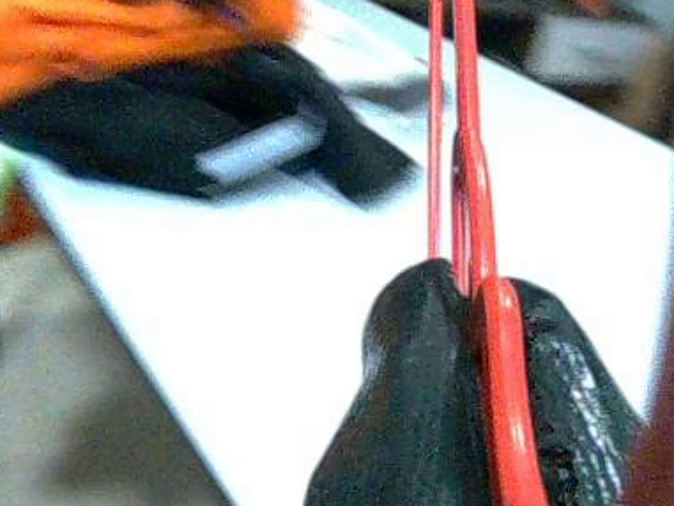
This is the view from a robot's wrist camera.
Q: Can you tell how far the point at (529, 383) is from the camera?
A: 2.6 inches.
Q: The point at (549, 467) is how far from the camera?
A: 2.4 inches.
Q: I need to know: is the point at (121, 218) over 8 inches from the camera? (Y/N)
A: Y.
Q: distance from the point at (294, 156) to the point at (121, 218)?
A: 5.7 inches.
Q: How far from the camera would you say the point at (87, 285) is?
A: 17.1 inches.
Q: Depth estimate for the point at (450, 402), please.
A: 2.6 inches.
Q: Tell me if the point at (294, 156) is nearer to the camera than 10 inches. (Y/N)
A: N.
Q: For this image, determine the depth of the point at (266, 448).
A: 13.1 inches.
